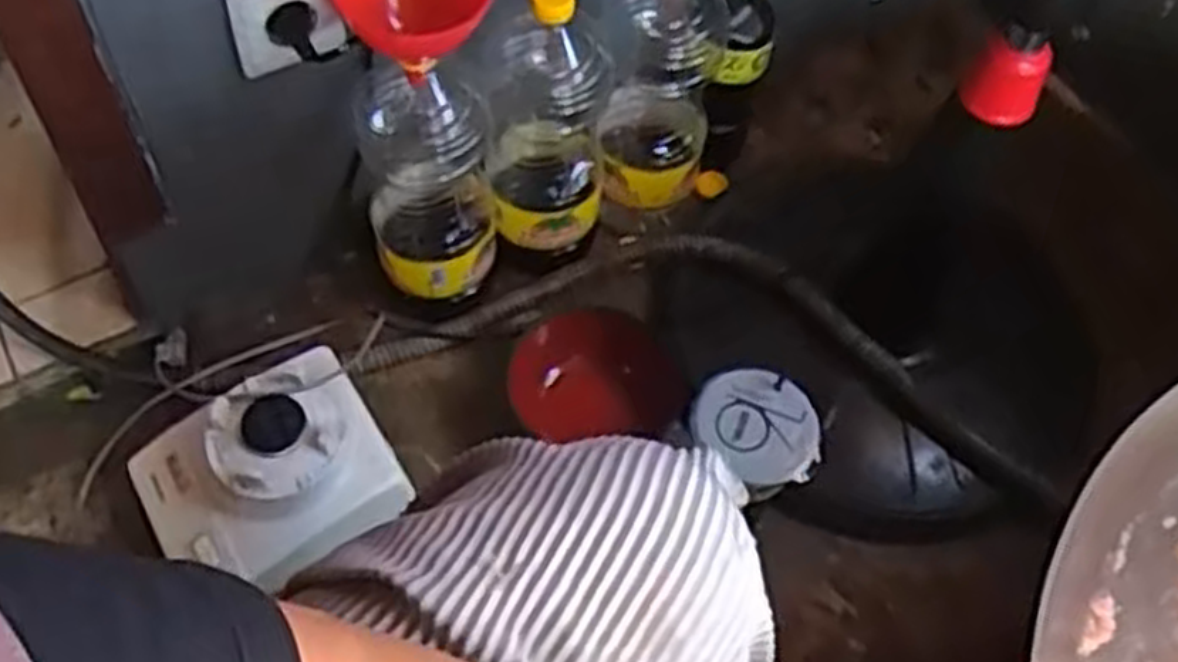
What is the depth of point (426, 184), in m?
0.845
